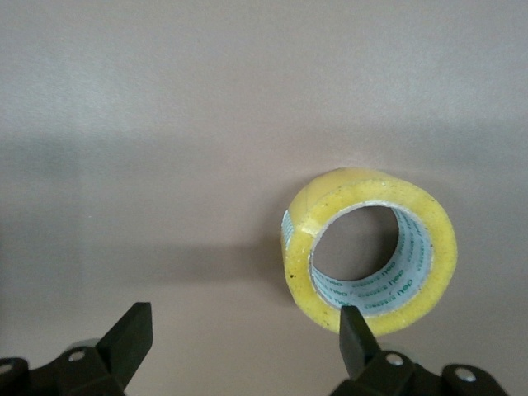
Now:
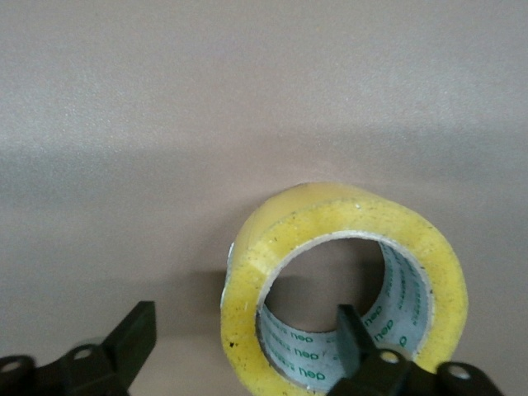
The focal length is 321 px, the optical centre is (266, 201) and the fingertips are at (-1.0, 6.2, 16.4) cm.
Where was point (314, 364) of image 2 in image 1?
[344, 298]
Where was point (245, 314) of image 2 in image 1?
[302, 255]
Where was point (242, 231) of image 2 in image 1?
[295, 201]
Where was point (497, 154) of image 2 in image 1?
[491, 150]
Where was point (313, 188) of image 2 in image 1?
[349, 171]
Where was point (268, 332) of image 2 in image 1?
[313, 273]
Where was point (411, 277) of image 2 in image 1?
[418, 237]
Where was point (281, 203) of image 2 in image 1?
[327, 181]
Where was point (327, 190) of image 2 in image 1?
[360, 172]
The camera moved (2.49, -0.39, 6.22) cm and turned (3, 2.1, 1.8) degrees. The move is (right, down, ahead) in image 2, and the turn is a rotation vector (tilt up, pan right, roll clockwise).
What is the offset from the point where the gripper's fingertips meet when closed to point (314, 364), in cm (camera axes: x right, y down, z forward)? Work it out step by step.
In image 1: (344, 298)
Lens distortion: small
With the camera's turn undone = (344, 298) rotated by (-3, -2.1, -1.8) degrees = (336, 313)
Disparity in y = 313 - 364 = -51 px
Pixels from centre = 313 - 201 = 112 px
Depth = (focal length × move down - pixels from centre × move ahead) / disparity = (321 × (-0.39) - 112 × 6.22) / (-51) = (-125.19 - 696.64) / (-51) = -821.83 / (-51) = 16.1 cm
Right of the camera = (x - centre x) × depth / focal length = (314 - 266) × 16.1 / 321 = 2.4 cm
Down from the camera = (y - centre y) × depth / focal length = (364 - 201) × 16.1 / 321 = 8.2 cm
Offset = (right, down, depth) - fingertips = (2.4, 8.2, 16.1) - (-1.0, 6.2, 16.4) = (3.4, 2.0, -0.3) cm
Is that point where the fingertips would close? no
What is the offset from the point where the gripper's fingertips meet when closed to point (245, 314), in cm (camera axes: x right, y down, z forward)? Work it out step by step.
In image 1: (302, 255)
Lens distortion: small
With the camera's turn undone = (302, 255) rotated by (-3, -2.1, -1.8) degrees = (292, 271)
Disparity in x = 292 - 245 = 47 px
Pixels from centre = 292 - 266 = 26 px
Depth = (focal length × move right - pixels from centre × move ahead) / disparity = (321 × 2.49 - 26 × 6.22) / 47 = (799.29 - 161.72) / 47 = 637.57 / 47 = 13.6 cm
Right of the camera = (x - centre x) × depth / focal length = (245 - 266) × 13.6 / 321 = -0.9 cm
Down from the camera = (y - centre y) × depth / focal length = (314 - 201) × 13.6 / 321 = 4.8 cm
Offset = (right, down, depth) - fingertips = (-0.9, 4.8, 13.6) - (-1.0, 6.2, 16.4) = (0.1, -1.4, -2.8) cm
Is that point where the fingertips would close? maybe
